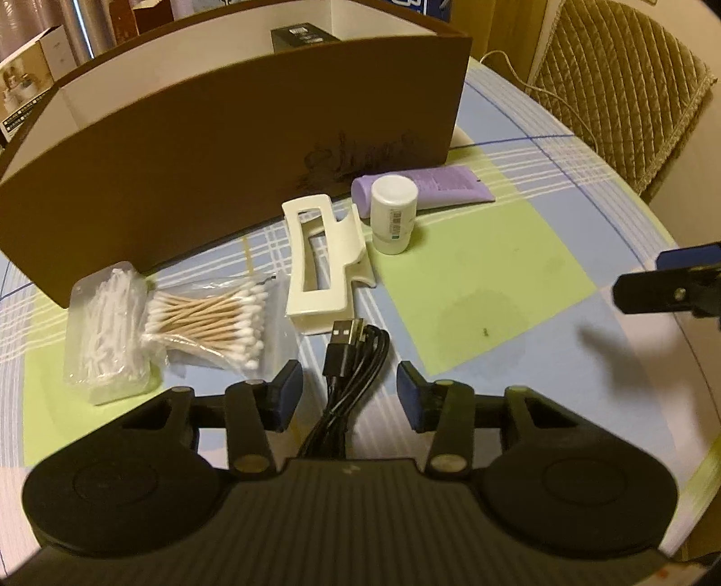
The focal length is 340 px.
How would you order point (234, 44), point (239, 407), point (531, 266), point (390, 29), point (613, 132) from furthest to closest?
point (613, 132), point (234, 44), point (390, 29), point (531, 266), point (239, 407)

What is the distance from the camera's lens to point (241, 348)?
164 millimetres

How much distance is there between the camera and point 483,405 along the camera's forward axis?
93mm

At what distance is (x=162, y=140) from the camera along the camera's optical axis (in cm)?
14.3

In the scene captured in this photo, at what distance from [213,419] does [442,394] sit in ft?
0.237

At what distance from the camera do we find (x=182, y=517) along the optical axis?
0.135 ft

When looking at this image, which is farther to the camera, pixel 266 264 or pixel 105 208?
pixel 266 264

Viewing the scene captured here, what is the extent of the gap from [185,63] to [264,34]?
9.7 centimetres

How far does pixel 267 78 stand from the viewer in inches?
5.69

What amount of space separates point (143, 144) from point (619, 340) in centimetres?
31.5

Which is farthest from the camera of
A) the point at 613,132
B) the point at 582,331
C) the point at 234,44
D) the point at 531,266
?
the point at 613,132

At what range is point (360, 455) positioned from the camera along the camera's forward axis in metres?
0.150

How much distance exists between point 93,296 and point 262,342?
0.123 meters

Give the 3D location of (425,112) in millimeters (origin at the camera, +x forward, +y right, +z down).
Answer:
(207, 51, -120)

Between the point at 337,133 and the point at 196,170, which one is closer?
the point at 196,170

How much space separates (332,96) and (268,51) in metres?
0.243

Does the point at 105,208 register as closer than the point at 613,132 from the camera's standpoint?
Yes

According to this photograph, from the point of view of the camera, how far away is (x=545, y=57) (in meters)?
0.602

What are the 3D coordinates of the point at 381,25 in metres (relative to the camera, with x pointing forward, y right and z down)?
(0.241, 0.029, -0.241)

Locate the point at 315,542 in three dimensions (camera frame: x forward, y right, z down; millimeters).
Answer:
(40, -6, 40)

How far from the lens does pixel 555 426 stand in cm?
7.2

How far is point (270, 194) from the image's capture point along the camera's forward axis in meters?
0.211

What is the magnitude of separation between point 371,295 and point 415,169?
0.117m
